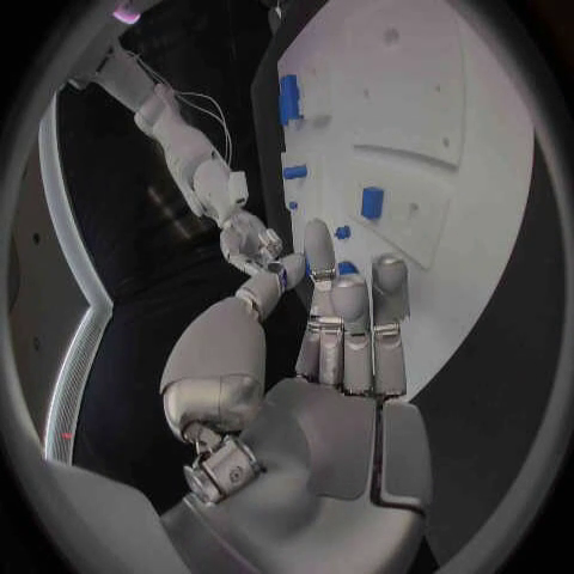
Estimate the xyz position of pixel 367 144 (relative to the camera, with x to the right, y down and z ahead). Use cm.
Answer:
(7.3, -10.7, 11.8)

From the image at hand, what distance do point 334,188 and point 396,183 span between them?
10.4 centimetres

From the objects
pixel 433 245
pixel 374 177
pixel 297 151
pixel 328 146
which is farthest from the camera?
pixel 297 151

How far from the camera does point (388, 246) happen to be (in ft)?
0.471

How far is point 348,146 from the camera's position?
15.0 centimetres

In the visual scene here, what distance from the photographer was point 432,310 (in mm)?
108

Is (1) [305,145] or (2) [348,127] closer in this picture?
(2) [348,127]

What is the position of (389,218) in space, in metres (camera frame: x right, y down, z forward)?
(0.091, -0.050, 0.126)

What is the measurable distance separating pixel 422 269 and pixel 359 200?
9.1 cm

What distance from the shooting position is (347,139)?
0.147 meters

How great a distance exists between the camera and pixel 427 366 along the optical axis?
120mm

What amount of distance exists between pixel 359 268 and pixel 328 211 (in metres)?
0.087

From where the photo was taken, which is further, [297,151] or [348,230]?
[297,151]

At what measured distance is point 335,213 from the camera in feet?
0.706

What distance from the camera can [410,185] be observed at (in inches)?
3.82

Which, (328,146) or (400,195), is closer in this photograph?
(400,195)

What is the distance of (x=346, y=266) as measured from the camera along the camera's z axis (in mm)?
209

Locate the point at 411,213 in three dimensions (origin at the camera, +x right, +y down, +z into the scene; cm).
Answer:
(9.8, -4.7, 10.2)

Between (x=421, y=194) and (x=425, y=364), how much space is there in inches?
5.14

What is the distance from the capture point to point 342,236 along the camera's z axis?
0.641ft

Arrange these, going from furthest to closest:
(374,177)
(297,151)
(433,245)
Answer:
1. (297,151)
2. (374,177)
3. (433,245)

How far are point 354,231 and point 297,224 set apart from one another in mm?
207

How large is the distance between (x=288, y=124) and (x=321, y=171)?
14.3cm
